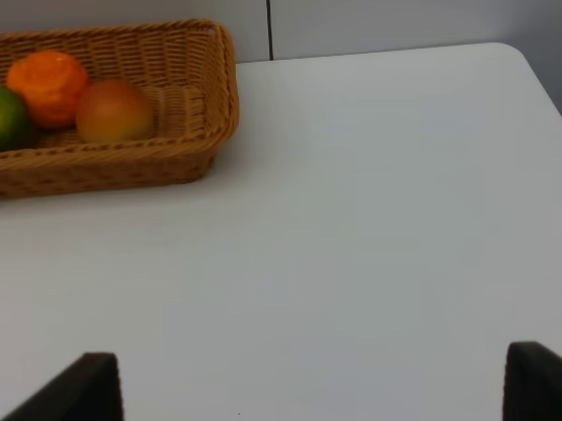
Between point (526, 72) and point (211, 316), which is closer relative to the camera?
point (211, 316)

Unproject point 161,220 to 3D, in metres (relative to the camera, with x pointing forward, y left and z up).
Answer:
(0.525, 0.102, -0.008)

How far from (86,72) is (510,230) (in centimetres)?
41.1

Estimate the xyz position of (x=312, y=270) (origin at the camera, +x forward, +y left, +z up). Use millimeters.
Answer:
(480, -25, -48)

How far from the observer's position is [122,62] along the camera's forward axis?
63.1 cm

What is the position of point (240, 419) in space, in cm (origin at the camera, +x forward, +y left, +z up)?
(39.6, 2.6, -13.6)

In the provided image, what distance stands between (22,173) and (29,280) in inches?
3.52

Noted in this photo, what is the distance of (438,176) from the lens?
21.68 inches

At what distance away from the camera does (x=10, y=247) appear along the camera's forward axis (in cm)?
51.0

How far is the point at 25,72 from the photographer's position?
556 mm

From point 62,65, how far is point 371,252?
326 millimetres

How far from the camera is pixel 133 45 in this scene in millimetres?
623

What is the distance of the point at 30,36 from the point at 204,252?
29.6 centimetres

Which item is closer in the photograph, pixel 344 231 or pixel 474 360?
pixel 474 360

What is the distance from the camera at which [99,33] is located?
2.018ft

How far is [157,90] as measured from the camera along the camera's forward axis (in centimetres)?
64.2

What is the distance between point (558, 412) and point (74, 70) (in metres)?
0.55

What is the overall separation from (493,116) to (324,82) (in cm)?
17.8

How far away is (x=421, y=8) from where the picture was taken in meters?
0.66

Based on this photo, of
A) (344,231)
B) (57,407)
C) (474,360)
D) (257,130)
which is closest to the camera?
(57,407)

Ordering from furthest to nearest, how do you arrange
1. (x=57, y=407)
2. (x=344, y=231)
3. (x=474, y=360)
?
(x=344, y=231) > (x=474, y=360) > (x=57, y=407)

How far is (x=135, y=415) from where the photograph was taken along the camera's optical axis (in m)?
0.40

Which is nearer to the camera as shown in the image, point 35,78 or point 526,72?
point 35,78
